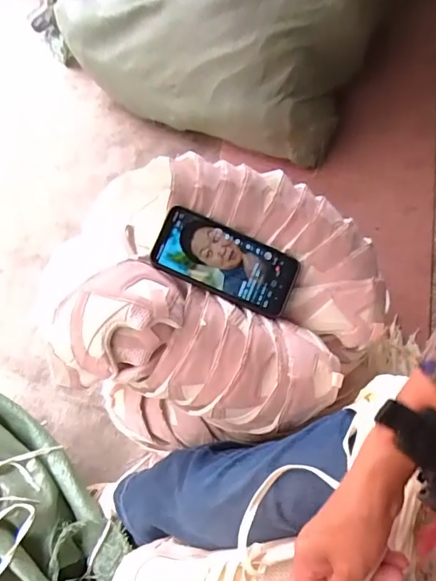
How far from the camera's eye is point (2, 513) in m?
0.68

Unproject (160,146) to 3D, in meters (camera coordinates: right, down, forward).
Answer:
(-0.137, -0.344, 1.325)

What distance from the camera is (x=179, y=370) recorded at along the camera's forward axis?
52.8 cm

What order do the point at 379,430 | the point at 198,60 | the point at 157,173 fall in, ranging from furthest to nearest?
the point at 198,60 → the point at 157,173 → the point at 379,430

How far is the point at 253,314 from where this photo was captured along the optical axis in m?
0.57

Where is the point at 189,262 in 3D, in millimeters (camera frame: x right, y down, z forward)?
(-30, -26, 576)

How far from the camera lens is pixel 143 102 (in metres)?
1.29

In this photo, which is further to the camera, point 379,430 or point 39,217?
point 39,217

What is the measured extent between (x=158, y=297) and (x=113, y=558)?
45.1cm

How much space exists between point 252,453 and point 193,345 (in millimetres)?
132

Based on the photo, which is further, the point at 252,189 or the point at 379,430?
the point at 252,189

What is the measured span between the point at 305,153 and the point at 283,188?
57.4 centimetres

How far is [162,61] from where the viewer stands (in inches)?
46.87

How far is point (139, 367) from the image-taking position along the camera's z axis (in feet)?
1.76

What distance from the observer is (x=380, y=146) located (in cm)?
118.2

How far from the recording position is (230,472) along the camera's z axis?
0.45 metres

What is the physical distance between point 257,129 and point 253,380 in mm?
729

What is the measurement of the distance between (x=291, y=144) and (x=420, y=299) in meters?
0.44

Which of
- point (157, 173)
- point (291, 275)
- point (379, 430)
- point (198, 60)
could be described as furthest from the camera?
point (198, 60)

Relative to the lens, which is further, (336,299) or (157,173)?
(157,173)

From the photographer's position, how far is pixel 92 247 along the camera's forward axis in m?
0.77

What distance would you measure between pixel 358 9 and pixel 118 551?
1.13 metres

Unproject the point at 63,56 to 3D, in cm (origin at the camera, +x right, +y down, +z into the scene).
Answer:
(-42.2, -62.8, 154.1)
